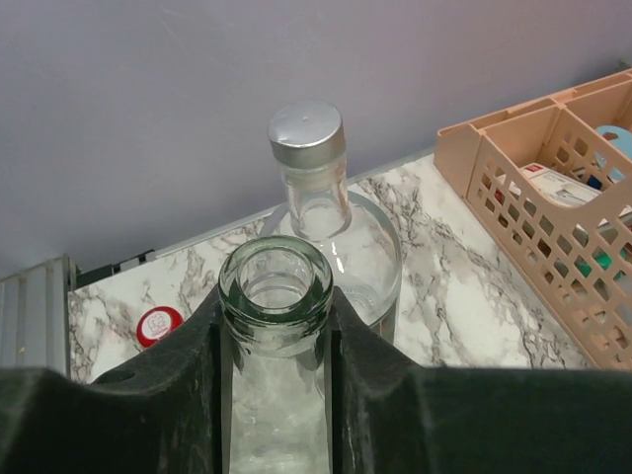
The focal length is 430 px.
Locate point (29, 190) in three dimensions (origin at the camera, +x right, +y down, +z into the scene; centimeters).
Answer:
(-26.5, -4.3, 38.3)

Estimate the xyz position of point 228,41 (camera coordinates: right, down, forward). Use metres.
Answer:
(-0.074, -0.165, 0.359)

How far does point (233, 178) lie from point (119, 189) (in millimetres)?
115

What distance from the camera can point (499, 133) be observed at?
392mm

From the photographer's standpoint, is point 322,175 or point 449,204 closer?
point 322,175

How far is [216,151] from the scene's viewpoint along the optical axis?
431 mm

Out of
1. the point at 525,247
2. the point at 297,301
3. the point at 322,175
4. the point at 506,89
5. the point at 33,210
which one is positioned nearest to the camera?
the point at 297,301

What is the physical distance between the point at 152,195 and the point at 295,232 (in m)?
0.260

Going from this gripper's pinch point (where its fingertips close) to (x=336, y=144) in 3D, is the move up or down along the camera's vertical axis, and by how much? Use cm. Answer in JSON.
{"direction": "up", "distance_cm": 5.9}

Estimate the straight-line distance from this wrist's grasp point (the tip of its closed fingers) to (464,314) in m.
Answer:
0.267

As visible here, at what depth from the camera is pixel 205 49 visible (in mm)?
356

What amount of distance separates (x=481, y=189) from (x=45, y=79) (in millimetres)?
384

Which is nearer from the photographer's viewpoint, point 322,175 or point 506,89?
point 322,175

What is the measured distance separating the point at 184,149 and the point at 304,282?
0.339m

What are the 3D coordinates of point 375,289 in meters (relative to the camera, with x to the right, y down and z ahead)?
(0.034, 0.031, 0.250)

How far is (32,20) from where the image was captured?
0.293 metres

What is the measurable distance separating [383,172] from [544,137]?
171 millimetres

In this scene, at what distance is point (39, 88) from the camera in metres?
0.326

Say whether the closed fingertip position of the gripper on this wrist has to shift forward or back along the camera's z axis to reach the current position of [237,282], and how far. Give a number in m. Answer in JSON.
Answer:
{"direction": "back", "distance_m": 0.036}

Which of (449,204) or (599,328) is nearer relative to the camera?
(599,328)

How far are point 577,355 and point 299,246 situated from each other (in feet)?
1.051

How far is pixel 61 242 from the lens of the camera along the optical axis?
1.449 ft

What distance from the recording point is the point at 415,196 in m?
0.460

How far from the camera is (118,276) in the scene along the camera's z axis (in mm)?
439

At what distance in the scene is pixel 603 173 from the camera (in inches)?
14.50

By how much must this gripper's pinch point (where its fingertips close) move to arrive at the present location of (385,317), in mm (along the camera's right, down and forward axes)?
(53, 29, 113)

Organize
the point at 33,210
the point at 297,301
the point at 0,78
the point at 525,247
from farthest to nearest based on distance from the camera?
the point at 33,210 → the point at 525,247 → the point at 0,78 → the point at 297,301
